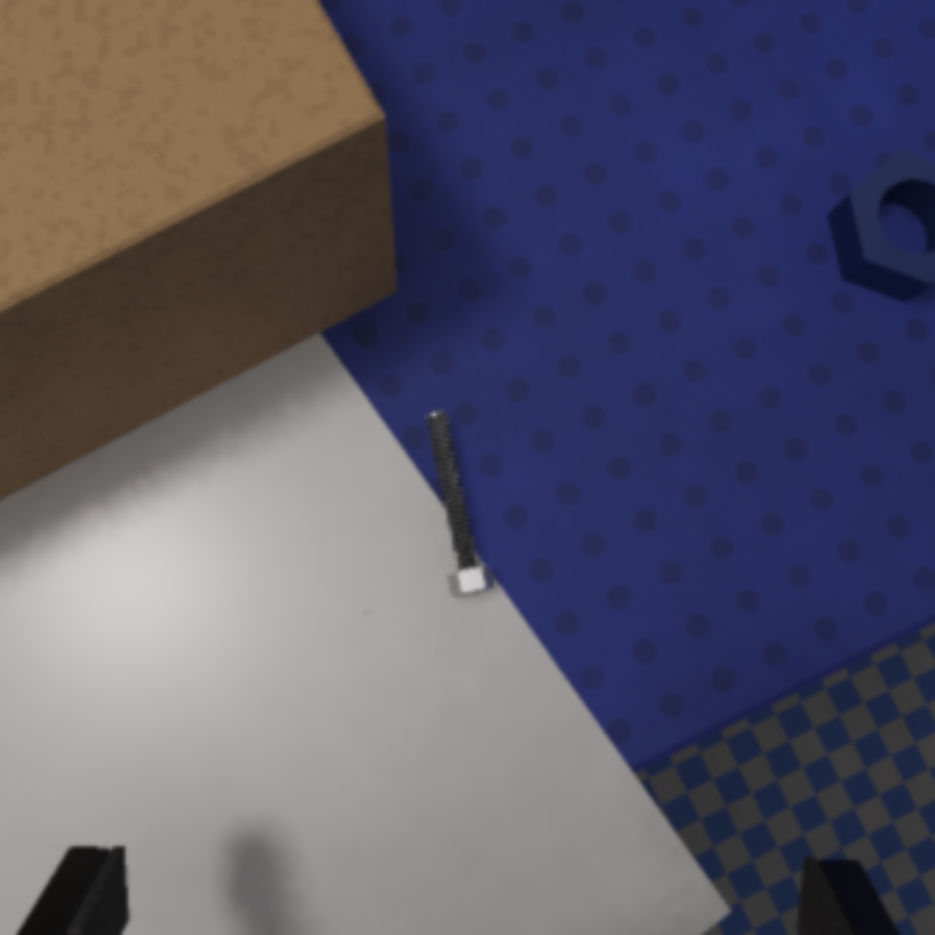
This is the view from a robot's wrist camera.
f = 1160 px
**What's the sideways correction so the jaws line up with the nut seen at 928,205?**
10 cm right.

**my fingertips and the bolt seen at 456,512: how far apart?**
8 cm.

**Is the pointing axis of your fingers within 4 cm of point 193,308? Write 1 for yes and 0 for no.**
0

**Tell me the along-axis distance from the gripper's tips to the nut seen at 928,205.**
10 cm.

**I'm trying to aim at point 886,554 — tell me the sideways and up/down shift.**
9 cm right; 3 cm up.

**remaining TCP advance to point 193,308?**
4 cm.

